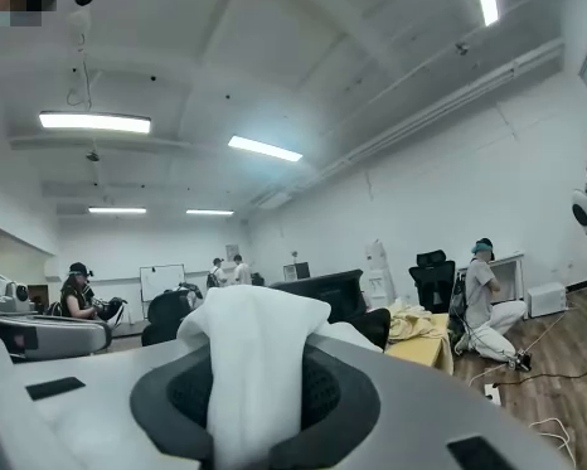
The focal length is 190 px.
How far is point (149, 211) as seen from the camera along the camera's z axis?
14.412 feet

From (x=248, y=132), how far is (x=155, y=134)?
67.26 inches

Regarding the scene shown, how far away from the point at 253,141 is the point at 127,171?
9.520 ft

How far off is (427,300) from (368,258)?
1.345 meters

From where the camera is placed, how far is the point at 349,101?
305.4 centimetres

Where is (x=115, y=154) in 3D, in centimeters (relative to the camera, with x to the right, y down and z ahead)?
(-313.7, -150.3, 237.2)

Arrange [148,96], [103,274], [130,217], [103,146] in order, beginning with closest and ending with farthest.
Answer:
[148,96] → [103,146] → [103,274] → [130,217]

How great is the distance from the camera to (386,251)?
10.911ft

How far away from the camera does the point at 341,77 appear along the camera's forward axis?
2.524 meters

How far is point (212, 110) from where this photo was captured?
8.336 feet

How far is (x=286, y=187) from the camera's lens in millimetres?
4341

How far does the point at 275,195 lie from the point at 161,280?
384.2cm

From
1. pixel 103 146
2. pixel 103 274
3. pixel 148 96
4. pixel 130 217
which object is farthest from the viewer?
pixel 130 217

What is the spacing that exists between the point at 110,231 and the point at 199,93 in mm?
4357

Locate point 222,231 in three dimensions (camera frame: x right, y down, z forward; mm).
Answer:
(-2265, -126, 5793)

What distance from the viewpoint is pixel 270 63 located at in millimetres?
2068

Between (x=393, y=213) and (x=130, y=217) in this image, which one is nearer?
(x=393, y=213)

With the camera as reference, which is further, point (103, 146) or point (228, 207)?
point (228, 207)

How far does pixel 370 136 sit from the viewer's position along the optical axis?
3.194 m

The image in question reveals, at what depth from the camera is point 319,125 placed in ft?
11.650

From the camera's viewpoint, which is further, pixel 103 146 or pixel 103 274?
pixel 103 274

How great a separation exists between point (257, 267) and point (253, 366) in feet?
20.920

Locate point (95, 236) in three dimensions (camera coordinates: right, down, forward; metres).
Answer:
(-5.156, 0.022, 3.393)
